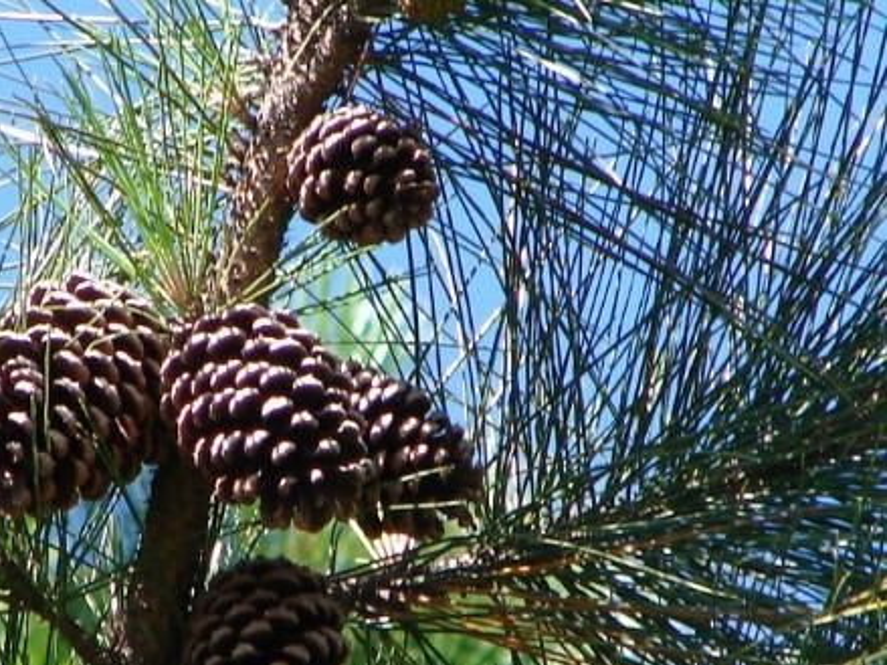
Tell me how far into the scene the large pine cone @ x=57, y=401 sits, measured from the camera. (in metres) The large pine cone @ x=57, y=401 sits about 1.406 m away.
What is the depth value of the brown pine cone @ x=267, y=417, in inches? Depth: 54.6 in.
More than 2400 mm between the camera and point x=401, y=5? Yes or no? No.
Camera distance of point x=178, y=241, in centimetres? Looks like 149.1 cm.
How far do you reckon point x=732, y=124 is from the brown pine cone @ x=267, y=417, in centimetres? 25.9 cm
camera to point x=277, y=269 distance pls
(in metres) Approximately 1.511 m.
